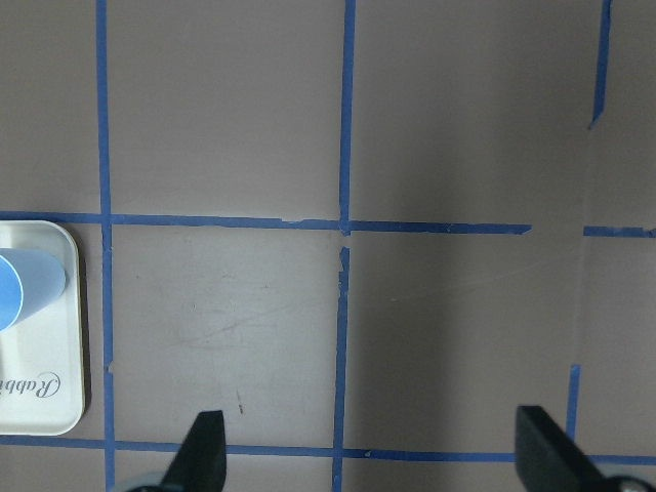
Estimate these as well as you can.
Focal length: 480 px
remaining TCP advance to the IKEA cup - 10.2 in
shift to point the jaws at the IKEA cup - left: 10.9 in, up: 0.1 in
